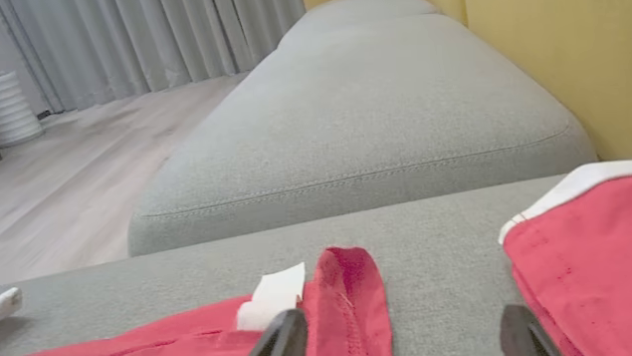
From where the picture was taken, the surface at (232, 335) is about 21.1 cm away.
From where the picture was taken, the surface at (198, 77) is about 377.5 cm away.
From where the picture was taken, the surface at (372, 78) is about 76.7 cm away.
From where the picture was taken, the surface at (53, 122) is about 363.7 cm away.
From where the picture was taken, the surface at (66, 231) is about 161.1 cm away.
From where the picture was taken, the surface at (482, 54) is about 82.8 cm away.
